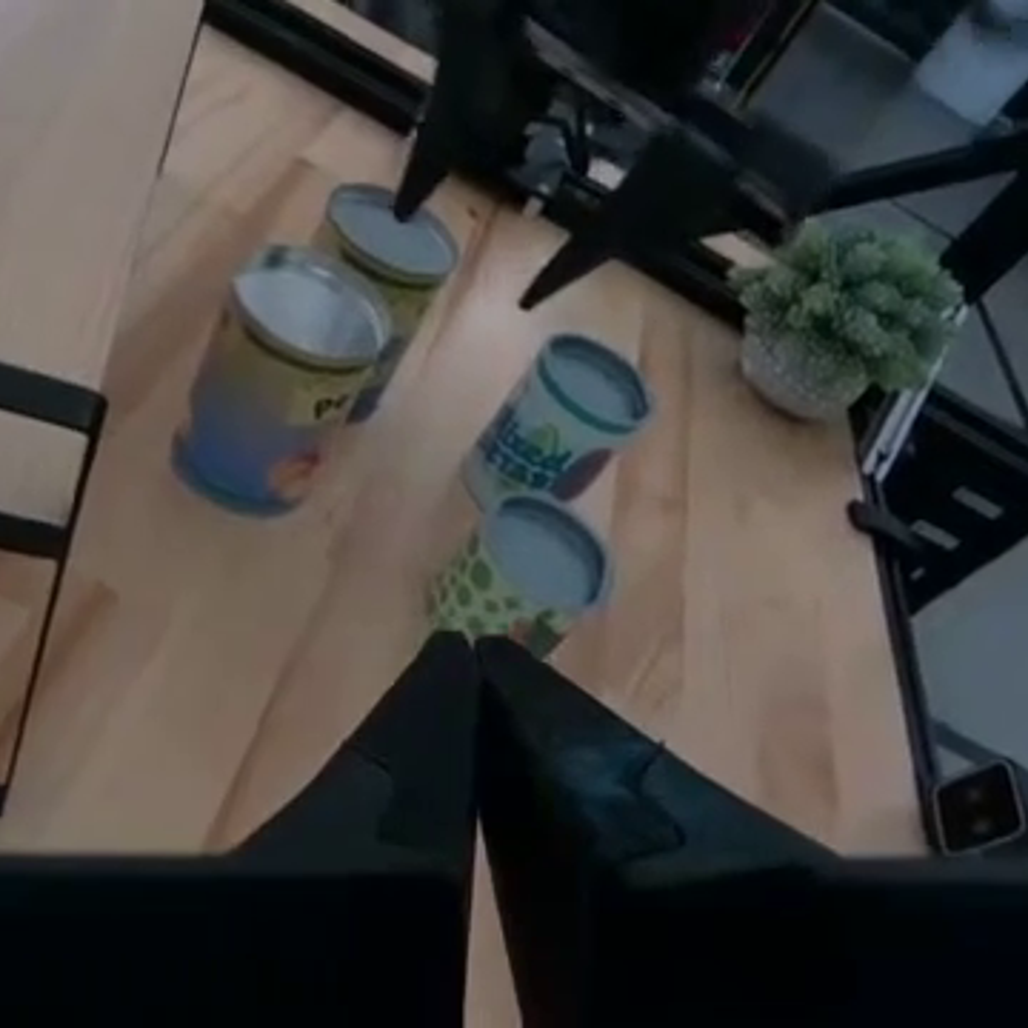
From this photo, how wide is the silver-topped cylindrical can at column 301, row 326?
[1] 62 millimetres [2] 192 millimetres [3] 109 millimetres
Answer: 1
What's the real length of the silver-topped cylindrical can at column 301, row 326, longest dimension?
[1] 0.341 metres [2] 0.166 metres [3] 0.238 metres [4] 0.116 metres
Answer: 4
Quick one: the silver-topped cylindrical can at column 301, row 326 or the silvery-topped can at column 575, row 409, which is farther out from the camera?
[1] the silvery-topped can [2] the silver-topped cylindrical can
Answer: 1
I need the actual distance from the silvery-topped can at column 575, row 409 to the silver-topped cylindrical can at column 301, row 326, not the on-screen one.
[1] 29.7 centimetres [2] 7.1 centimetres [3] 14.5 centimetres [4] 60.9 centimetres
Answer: 3
